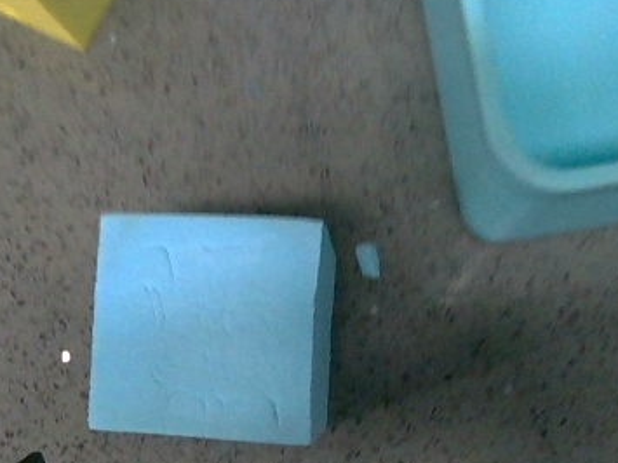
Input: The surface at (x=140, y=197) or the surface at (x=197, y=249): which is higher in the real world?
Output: It's the surface at (x=197, y=249).
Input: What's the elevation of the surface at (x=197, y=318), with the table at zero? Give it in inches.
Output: It's 2.2 in up.
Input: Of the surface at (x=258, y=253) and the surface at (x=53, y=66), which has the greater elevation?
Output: It's the surface at (x=258, y=253).
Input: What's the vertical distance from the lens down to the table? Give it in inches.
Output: It's 9.1 in up.
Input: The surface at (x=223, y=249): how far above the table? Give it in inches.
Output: Its height is 2.2 in.
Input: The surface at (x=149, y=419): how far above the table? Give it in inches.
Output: Its height is 2.2 in.
